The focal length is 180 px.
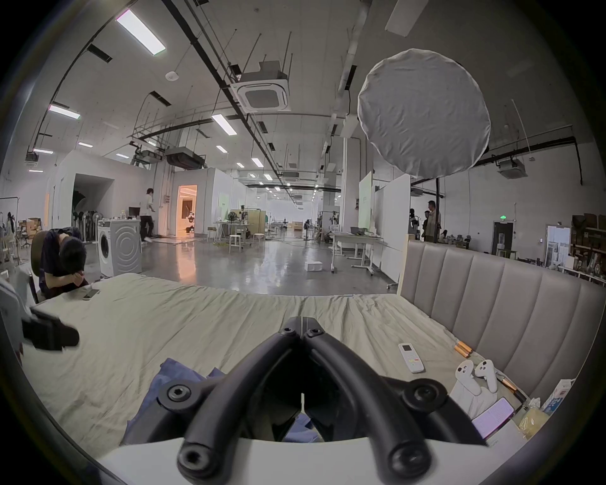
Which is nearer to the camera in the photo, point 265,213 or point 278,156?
point 265,213

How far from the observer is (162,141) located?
16.580ft

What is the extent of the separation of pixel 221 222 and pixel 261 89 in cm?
484.5

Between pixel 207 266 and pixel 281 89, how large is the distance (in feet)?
11.75

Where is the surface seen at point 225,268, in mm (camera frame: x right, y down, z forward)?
(-1460, 490, 3144)

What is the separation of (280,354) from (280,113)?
723.0 centimetres

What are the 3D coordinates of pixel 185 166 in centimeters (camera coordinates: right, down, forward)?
(-477.5, -308.3, 584.9)

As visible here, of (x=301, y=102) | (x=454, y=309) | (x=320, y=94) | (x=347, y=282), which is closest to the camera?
(x=454, y=309)

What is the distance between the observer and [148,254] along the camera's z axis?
3429 mm

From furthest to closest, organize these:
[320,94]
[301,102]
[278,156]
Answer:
[278,156], [301,102], [320,94]

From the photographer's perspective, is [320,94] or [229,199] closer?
[320,94]

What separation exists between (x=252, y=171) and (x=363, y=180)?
17.415 feet

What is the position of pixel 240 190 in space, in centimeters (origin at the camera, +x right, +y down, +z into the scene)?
(-274.7, -229.3, 731.0)

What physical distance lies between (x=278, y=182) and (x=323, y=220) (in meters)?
2.60

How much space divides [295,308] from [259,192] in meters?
7.17

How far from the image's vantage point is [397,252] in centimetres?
263.7

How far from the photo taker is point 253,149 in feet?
22.11

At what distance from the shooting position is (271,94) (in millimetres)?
2498

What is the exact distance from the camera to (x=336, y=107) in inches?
157.07

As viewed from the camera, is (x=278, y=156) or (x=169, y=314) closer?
(x=169, y=314)

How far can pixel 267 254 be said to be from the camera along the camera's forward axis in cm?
455.2

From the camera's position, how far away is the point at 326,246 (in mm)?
6469

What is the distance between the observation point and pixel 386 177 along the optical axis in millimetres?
6353
